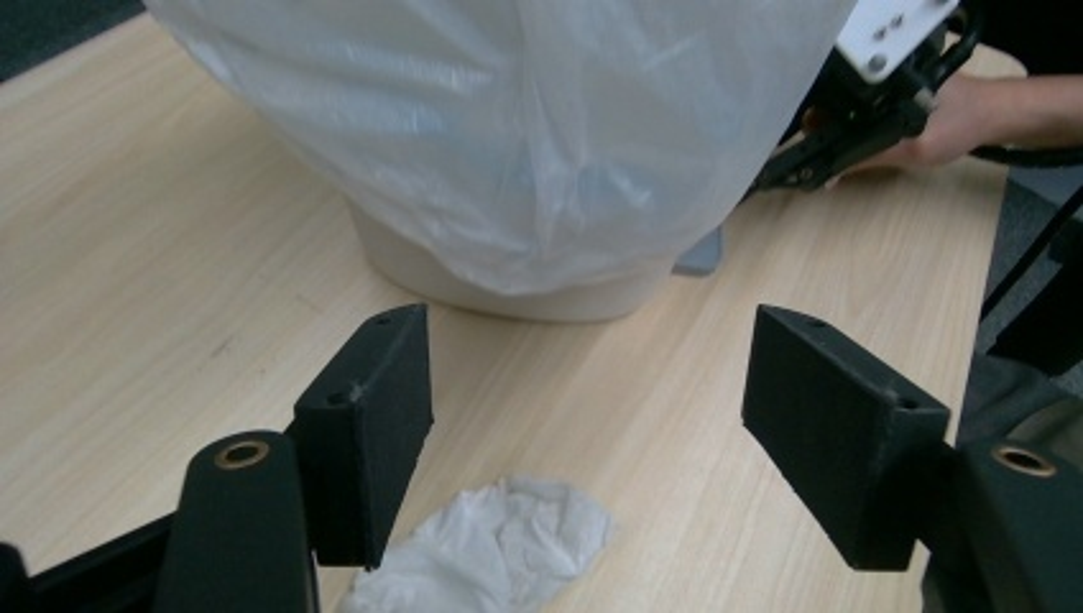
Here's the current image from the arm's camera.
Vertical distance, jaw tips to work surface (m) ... 0.164
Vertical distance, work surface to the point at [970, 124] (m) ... 0.069
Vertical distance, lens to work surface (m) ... 0.264
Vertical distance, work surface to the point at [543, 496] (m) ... 0.016
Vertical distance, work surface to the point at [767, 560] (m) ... 0.000
